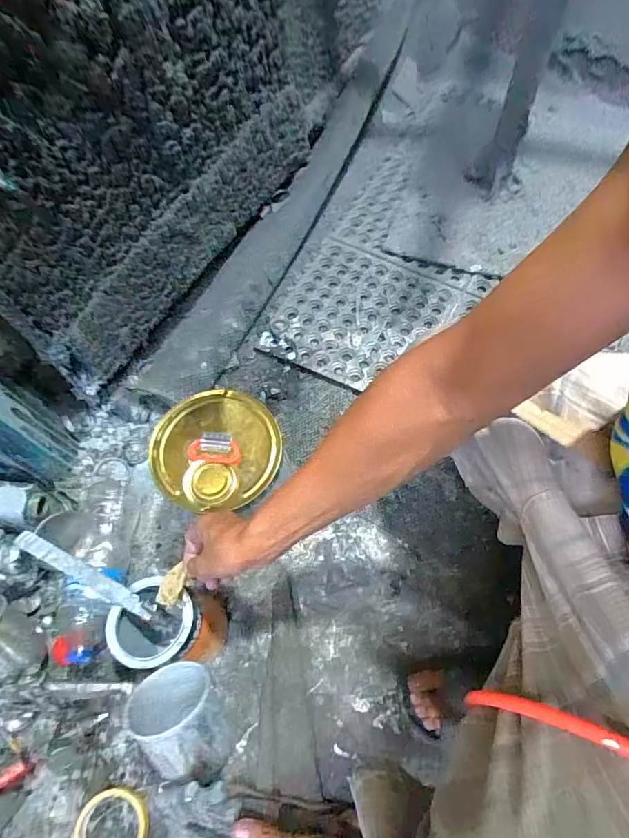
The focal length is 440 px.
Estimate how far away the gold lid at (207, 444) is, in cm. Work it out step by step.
Edges: (148, 453), (282, 453)
Actual size ≈ 17.0 cm
Size in the image = 282 − 148 = 134 px
Depth = focal length × actual size / size in the image = 440 × 17.0 / 134 = 55.8 cm
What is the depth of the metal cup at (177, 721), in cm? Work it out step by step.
Edges: (177, 662), (177, 781)
Actual size ≈ 11.9 cm
Size in the image = 781 − 662 = 119 px
Depth = focal length × actual size / size in the image = 440 × 11.9 / 119 = 44.0 cm
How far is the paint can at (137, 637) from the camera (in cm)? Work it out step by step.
Edges: (105, 623), (228, 623)
Actual size ≈ 16.8 cm
Size in the image = 228 − 105 = 123 px
Depth = focal length × actual size / size in the image = 440 × 16.8 / 123 = 60.1 cm
